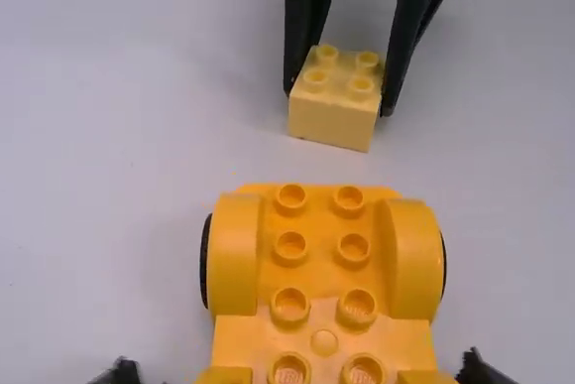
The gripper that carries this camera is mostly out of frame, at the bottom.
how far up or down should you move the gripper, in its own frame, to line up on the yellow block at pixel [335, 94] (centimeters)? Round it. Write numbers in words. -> up six centimetres
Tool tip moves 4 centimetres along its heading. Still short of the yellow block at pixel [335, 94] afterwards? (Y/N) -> Y
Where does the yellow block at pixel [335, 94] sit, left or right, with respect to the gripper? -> right
